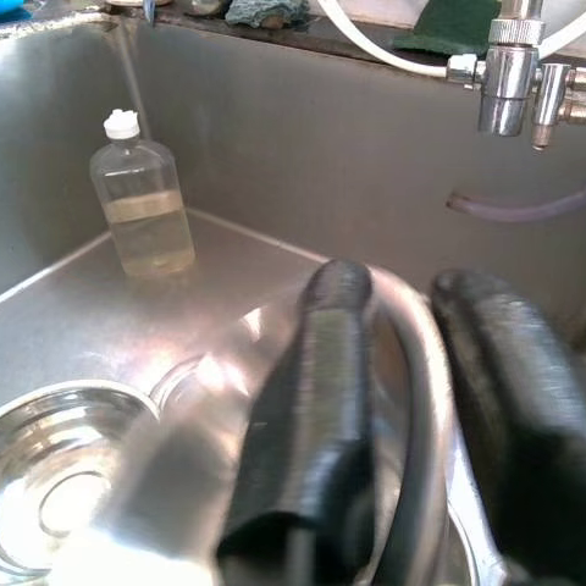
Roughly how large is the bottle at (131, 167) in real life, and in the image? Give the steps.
True size: about 16.4 cm
Edge pixels: (119, 110), (156, 274)
Size in the image = sqrt((156 - 119)^2 + (274 - 110)^2) = 168 px
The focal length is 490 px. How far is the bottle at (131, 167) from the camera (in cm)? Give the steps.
Depth = focal length * true size / size in the image = 490 * 16.4 / 168 = 47.8 cm
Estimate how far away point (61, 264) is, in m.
0.521
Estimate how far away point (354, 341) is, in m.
0.071
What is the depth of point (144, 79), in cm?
51.0
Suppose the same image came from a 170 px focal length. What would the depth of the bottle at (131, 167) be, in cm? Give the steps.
Depth = focal length * true size / size in the image = 170 * 16.4 / 168 = 16.6 cm
